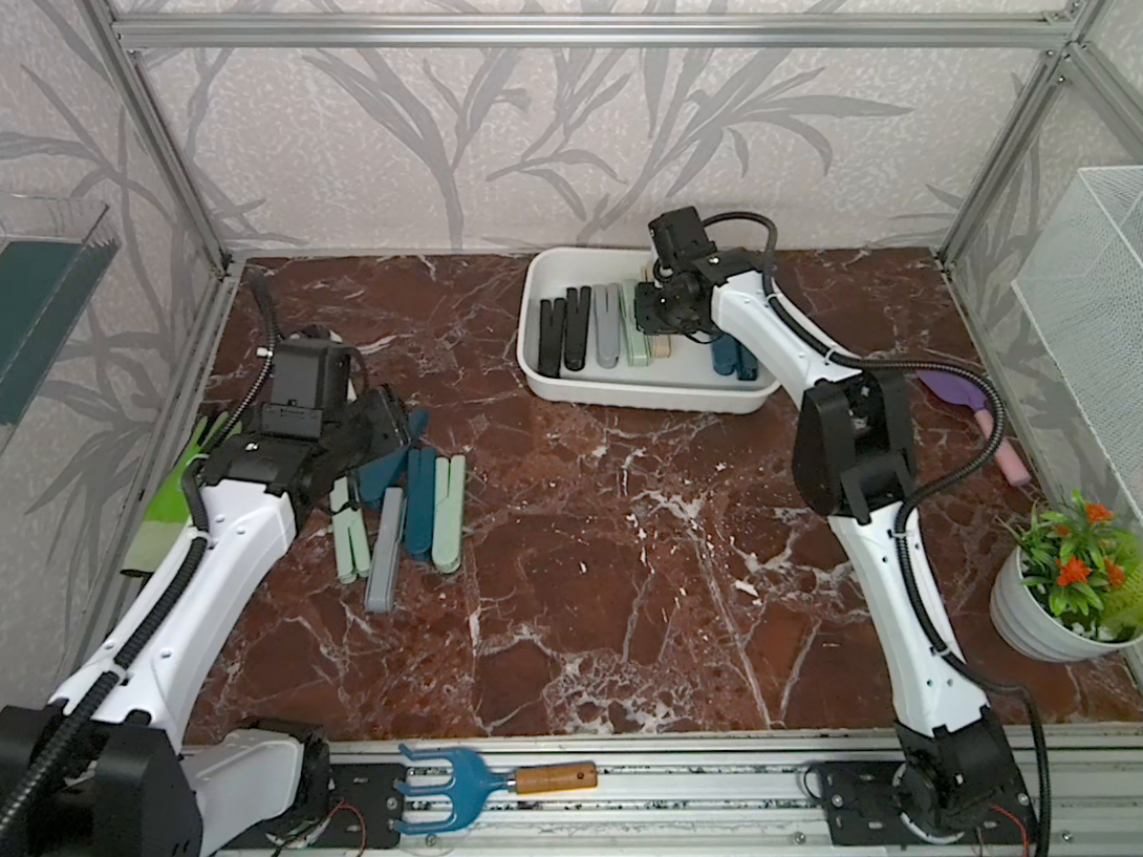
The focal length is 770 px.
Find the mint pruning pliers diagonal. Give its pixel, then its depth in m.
(632, 346), 1.076 m
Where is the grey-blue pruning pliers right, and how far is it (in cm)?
(607, 302), 113.7 cm
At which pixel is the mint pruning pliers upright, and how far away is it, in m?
(451, 476), 0.957 m
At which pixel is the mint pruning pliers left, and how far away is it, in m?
(352, 562), 0.889 m
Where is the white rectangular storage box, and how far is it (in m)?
(581, 341), 1.093 m
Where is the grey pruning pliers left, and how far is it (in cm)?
(381, 586), 86.5 cm
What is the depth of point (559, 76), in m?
1.038
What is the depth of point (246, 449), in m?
0.588
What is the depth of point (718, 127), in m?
1.104
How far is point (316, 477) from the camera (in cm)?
58.6
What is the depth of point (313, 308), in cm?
116.8
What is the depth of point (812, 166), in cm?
115.7
